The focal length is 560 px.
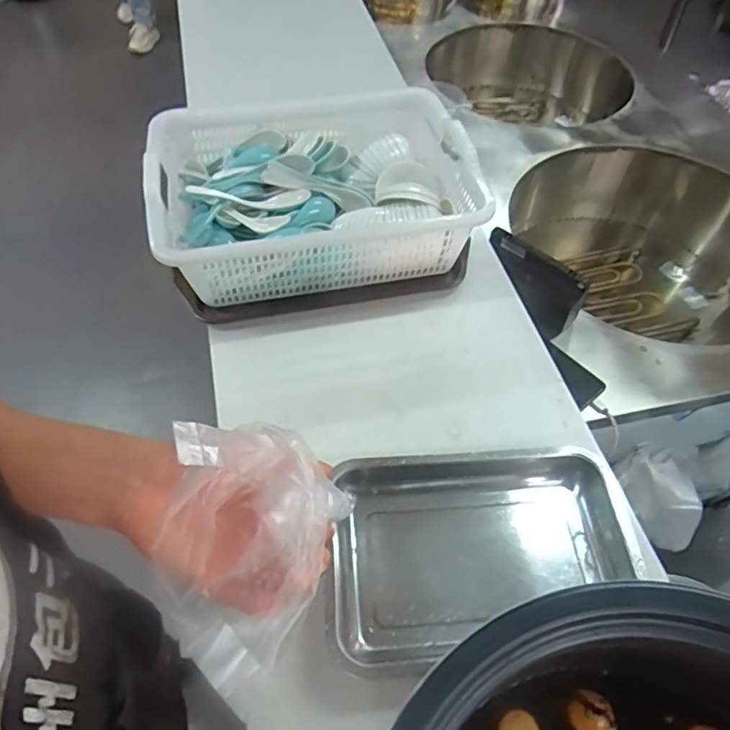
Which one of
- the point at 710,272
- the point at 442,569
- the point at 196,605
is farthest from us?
the point at 710,272

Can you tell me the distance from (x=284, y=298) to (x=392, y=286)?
157 millimetres

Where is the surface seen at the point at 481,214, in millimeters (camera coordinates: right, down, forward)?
(147, -190, 710)

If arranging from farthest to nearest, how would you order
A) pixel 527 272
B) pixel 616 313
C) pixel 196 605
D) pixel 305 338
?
pixel 616 313
pixel 527 272
pixel 305 338
pixel 196 605

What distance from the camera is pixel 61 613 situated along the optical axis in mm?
343

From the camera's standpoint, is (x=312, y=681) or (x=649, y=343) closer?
(x=312, y=681)

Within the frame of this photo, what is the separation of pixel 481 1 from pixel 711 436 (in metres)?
1.395

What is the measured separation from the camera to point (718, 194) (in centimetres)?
128.2

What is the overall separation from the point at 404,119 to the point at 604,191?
71.6 cm

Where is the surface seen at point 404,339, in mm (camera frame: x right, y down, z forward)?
(54, -35, 762)

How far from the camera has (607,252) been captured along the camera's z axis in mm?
1336

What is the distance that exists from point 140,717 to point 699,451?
3.674 ft

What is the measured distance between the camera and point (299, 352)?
2.470 feet

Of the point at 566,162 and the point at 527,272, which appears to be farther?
the point at 566,162

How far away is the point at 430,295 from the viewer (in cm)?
81.3

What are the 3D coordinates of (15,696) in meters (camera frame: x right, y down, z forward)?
(-0.181, 0.171, 0.290)

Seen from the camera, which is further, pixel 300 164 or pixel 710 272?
pixel 710 272

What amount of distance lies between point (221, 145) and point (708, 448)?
107.4 centimetres

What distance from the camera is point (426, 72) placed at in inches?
56.49

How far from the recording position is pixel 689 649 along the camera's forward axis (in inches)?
13.48

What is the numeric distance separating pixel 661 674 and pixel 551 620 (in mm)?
131

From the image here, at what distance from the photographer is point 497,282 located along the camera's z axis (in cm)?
83.3

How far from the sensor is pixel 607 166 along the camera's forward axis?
1.343m
